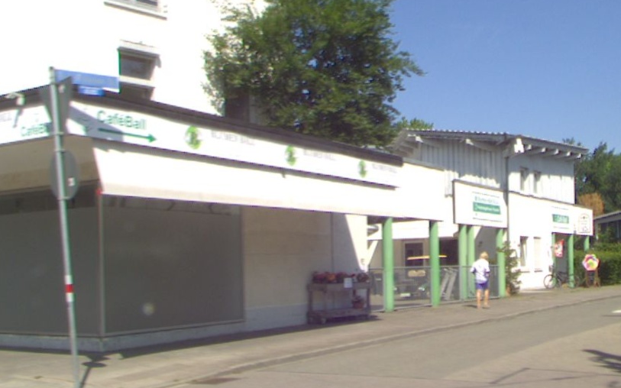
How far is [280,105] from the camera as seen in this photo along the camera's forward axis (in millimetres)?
21314

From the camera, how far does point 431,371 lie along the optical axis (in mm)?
9653

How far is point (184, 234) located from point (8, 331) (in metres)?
3.52

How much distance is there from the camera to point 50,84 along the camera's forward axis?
9958 millimetres

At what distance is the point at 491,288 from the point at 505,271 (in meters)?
0.80

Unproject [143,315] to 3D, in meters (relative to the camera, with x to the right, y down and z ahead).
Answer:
(-3.03, 2.16, 13.95)

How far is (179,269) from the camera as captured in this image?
1472cm

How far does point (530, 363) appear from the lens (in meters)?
9.99

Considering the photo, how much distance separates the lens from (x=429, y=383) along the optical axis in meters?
8.74

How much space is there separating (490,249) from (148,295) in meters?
17.0

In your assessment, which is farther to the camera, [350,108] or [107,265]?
[350,108]

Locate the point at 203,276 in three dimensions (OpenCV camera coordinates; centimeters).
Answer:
(-212, 160, 1525)

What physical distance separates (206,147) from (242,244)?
4178 mm

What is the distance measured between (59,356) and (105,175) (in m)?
3.28

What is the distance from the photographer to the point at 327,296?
61.3 ft

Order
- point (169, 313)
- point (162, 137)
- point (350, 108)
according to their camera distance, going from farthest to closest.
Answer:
point (350, 108)
point (169, 313)
point (162, 137)

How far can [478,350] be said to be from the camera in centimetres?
1169

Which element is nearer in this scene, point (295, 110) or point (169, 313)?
point (169, 313)

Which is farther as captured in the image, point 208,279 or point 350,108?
point 350,108

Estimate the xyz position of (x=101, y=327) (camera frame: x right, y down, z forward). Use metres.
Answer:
(-3.57, 2.23, 13.19)

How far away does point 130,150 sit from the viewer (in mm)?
11217

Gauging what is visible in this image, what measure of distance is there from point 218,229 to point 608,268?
30.2 metres

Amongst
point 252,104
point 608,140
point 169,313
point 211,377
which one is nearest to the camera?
point 608,140
